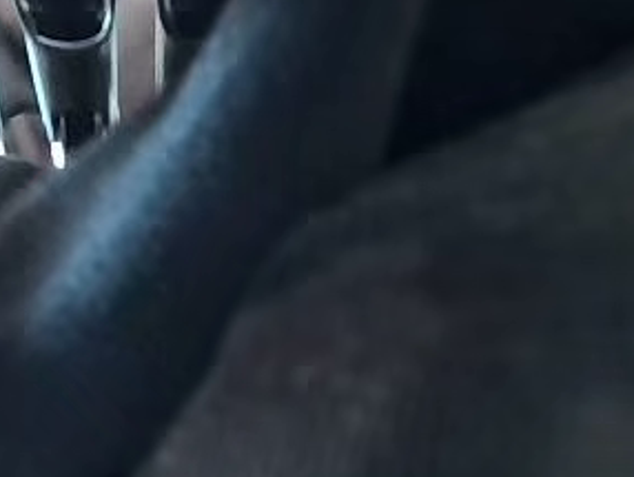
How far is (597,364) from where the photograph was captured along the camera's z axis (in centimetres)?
10.2

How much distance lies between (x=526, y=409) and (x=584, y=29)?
0.159 ft

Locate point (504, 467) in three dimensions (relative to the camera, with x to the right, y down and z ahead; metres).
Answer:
(0.025, 0.032, 0.097)

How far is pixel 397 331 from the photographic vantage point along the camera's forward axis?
0.107 m

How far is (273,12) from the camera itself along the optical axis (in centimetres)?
10.4

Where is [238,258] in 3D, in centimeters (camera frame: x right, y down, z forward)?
(-1.0, 0.2, 8.8)

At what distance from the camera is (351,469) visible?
0.098m

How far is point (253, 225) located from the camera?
9.0 cm

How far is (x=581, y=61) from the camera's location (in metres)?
0.091

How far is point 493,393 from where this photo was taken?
0.103 metres

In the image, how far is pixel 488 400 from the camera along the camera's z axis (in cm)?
10.2

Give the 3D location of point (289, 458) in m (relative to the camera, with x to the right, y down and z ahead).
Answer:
(-0.004, 0.033, 0.100)

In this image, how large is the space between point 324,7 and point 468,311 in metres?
0.047

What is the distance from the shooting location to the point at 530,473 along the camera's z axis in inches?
3.78
